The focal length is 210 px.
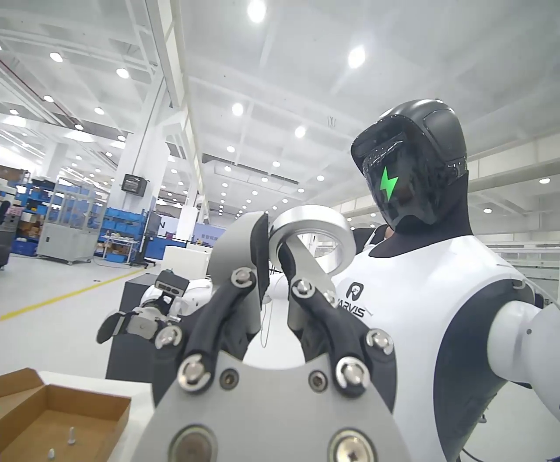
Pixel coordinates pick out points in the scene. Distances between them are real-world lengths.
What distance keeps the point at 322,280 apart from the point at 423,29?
16.881 ft

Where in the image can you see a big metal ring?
(316, 219)

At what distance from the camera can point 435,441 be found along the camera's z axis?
0.231 meters

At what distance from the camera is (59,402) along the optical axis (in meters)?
0.452

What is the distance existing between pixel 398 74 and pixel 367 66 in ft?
2.075

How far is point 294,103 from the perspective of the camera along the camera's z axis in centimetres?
496.0

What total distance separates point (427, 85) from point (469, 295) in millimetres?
5550

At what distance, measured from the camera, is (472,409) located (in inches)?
9.19

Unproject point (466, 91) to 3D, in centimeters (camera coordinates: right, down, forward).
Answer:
(384.6, -282.9, 378.7)

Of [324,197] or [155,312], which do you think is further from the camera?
[324,197]

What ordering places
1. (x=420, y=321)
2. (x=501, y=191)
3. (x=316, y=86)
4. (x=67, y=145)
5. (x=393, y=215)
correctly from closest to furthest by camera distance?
(x=420, y=321)
(x=393, y=215)
(x=316, y=86)
(x=501, y=191)
(x=67, y=145)

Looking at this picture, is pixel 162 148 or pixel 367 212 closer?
pixel 162 148

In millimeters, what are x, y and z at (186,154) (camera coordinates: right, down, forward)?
(-2843, -2614, 6774)

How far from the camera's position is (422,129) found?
32.1 centimetres

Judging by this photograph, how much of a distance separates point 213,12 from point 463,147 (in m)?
5.218

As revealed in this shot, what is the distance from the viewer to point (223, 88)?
16.295 ft

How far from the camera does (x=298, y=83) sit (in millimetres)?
4474

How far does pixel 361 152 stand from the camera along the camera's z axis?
0.417 m
